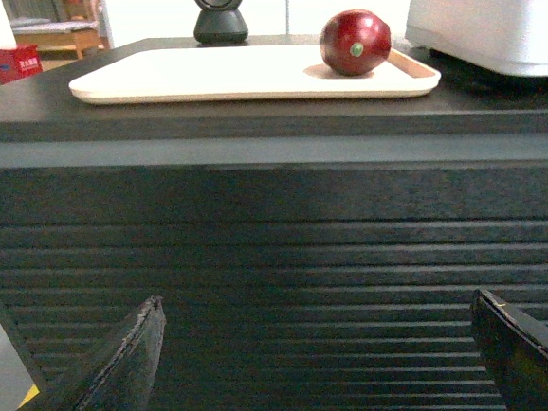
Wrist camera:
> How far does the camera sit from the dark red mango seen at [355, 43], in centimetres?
About 34.2 centimetres.
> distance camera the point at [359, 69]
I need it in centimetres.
35.9 centimetres or so.
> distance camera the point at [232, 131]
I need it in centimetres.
About 28.5 centimetres from the camera.
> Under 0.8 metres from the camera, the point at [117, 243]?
yes
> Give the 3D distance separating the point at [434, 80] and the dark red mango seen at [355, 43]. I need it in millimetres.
Estimated: 86 millimetres.
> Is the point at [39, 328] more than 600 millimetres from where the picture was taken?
no
